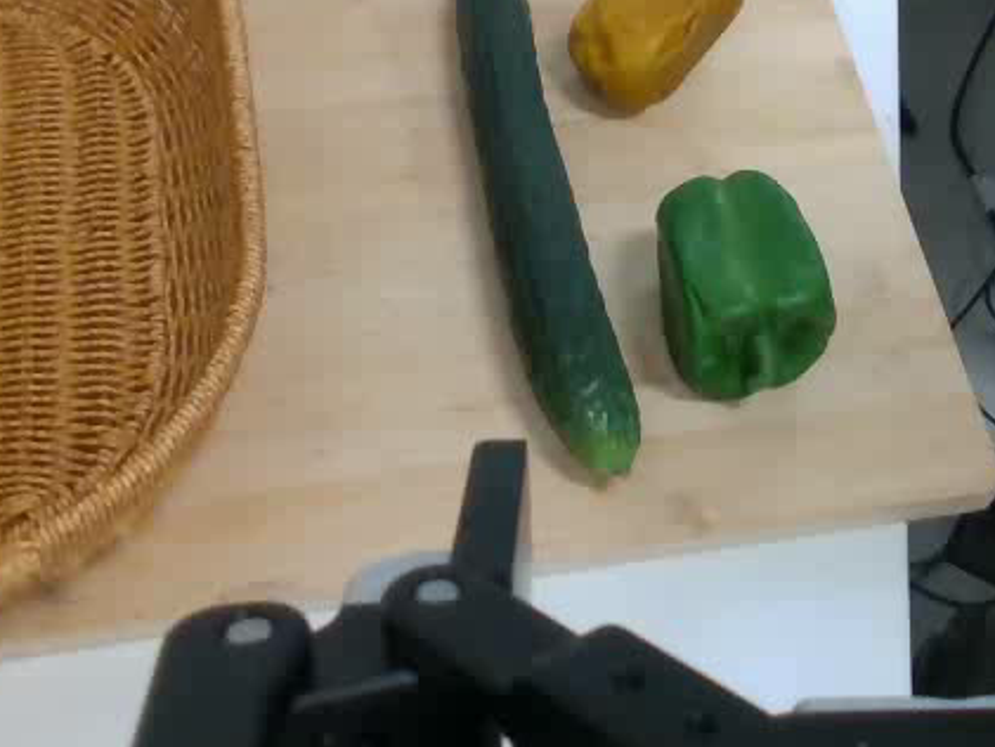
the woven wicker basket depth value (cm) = 57.6
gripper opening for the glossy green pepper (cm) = 6.7
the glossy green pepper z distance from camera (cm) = 55.7
